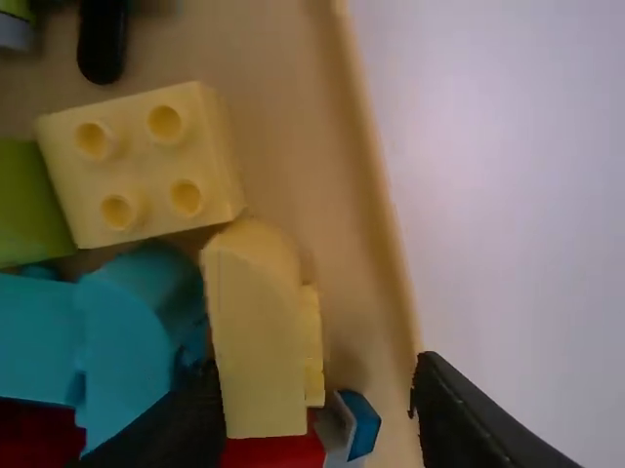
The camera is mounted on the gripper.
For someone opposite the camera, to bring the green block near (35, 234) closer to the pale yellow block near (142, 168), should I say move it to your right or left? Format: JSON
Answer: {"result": "left"}
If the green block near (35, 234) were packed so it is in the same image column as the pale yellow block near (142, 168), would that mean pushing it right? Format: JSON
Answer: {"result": "yes"}
